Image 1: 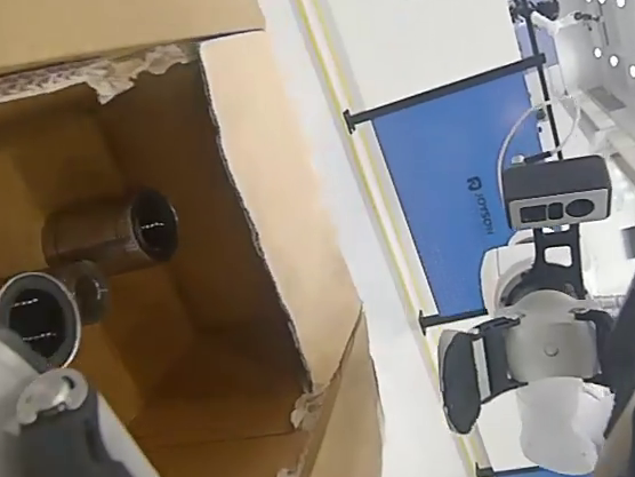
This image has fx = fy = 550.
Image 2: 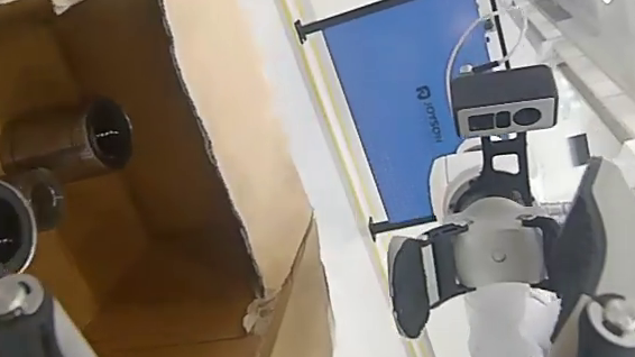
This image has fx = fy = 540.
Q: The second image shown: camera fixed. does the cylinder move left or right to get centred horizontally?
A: right
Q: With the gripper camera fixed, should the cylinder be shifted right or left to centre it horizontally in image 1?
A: right
